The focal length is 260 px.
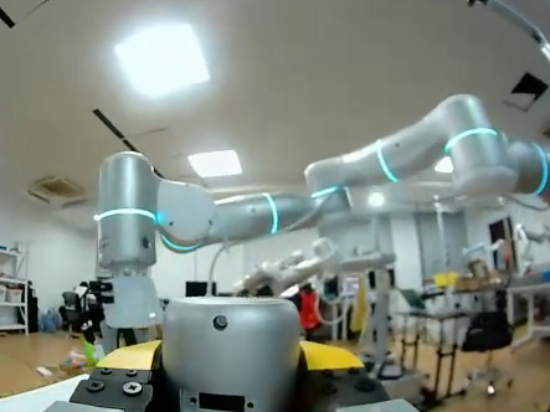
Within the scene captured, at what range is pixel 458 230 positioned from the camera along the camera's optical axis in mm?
4173

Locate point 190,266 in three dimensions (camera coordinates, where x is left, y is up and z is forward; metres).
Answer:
(1.539, -1.103, 4.566)

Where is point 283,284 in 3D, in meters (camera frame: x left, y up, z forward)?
(-0.059, -0.467, 1.522)

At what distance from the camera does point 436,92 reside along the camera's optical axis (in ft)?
6.913

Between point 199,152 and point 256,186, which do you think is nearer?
point 199,152

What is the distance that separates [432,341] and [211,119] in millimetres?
3830

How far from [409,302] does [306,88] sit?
210.2 centimetres

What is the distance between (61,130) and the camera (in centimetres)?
207.4

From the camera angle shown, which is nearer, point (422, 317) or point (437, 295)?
point (422, 317)

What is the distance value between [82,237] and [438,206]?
23.526 feet

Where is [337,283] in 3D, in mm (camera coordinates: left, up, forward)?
(-1251, -1488, 4927)

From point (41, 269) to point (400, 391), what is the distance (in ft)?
18.316

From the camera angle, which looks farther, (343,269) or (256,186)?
(256,186)

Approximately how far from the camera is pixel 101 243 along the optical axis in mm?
336

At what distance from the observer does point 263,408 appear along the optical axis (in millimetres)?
63

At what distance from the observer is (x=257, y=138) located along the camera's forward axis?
2926mm

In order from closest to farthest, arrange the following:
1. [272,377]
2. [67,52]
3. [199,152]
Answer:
[272,377]
[67,52]
[199,152]

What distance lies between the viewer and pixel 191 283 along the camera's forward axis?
14.163 ft

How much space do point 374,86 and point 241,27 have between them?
1295 millimetres

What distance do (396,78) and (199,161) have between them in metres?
2.502

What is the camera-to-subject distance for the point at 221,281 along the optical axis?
4.495 meters

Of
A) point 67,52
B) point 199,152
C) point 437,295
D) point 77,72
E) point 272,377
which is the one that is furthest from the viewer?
point 437,295

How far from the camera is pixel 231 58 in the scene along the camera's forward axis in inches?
71.37
